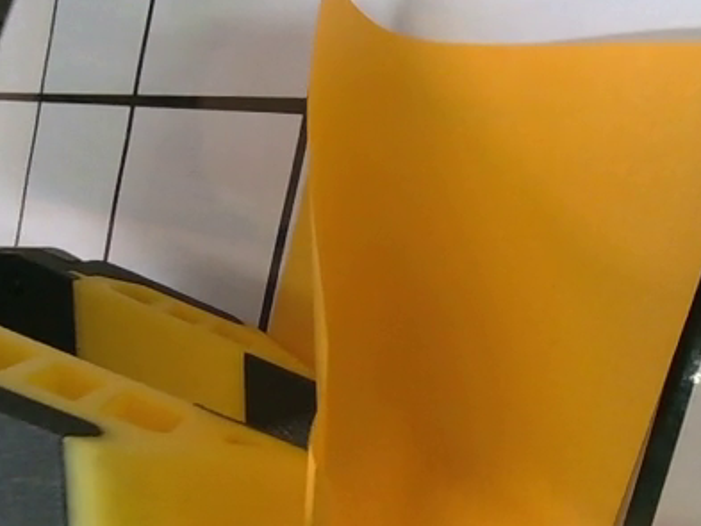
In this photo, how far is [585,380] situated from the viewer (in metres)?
0.107

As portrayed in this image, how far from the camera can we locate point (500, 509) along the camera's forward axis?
115 mm

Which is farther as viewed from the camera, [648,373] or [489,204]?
[489,204]

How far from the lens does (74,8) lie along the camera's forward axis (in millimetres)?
298

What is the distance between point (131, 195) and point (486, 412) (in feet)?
0.521

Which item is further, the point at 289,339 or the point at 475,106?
the point at 289,339

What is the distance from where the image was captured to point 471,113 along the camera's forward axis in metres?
0.132

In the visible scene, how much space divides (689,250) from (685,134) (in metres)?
0.017

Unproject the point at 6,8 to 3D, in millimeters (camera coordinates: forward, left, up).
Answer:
(137, 65, 48)

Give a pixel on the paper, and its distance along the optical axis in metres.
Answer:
(528, 282), 0.118 metres

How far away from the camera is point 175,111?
0.221 metres

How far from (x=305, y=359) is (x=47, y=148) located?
20.1cm

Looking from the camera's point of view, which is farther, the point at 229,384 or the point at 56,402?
the point at 229,384

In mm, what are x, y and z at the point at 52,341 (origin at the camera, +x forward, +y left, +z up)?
(146, 62, -16)

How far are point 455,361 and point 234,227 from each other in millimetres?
83

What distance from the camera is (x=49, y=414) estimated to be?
0.085 meters

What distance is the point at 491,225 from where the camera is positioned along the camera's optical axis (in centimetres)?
12.5

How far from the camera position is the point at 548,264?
0.115 metres
